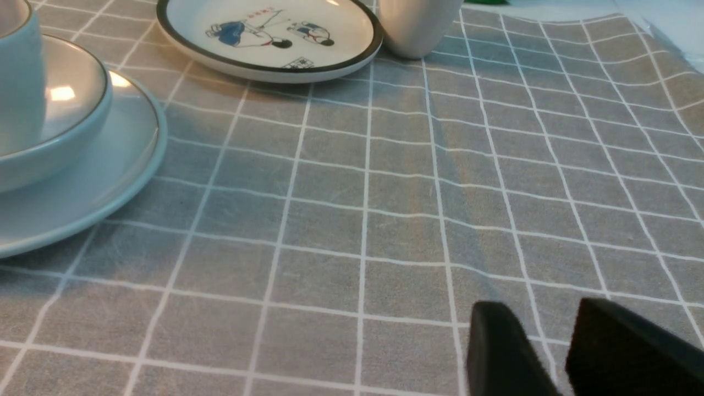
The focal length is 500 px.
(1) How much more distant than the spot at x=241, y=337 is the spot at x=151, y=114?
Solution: 0.080 meters
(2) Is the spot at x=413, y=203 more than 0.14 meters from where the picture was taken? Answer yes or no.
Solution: yes
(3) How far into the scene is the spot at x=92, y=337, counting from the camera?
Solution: 0.222 meters
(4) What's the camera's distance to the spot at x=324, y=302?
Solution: 0.258 meters
